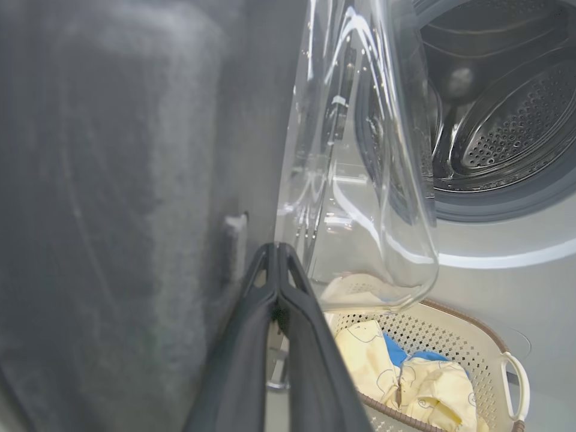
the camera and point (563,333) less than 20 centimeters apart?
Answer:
No.
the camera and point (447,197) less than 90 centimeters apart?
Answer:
Yes.
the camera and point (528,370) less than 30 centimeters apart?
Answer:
No.
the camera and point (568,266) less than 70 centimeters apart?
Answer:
Yes.
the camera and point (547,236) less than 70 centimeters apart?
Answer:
Yes.
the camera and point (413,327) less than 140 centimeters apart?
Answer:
Yes.
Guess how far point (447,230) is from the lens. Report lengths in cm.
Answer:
49.6 centimeters.
